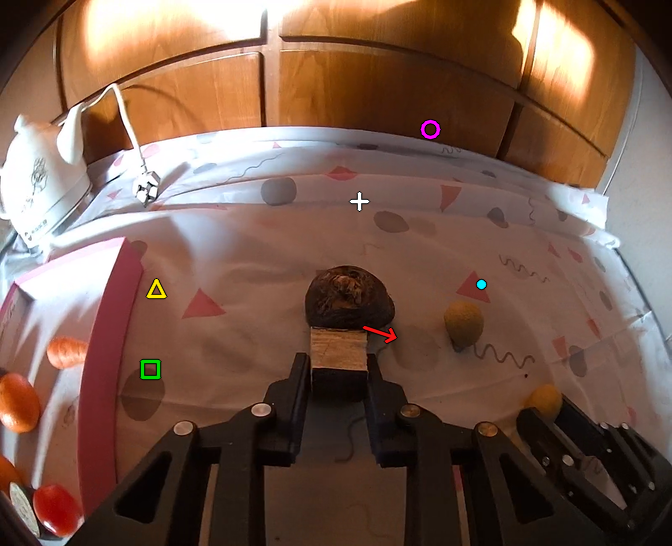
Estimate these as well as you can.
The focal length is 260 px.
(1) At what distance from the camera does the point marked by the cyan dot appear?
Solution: 0.18 m.
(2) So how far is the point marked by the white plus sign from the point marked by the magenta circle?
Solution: 0.23 m.
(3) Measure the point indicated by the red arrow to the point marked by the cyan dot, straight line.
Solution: 0.09 m.
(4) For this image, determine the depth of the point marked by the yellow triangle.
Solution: 0.14 m.
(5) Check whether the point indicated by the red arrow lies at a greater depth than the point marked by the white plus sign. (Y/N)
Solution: N.
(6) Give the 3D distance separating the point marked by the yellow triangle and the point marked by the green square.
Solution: 0.06 m.
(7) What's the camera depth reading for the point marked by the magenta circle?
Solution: 0.31 m.
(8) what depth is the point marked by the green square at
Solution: 0.11 m.
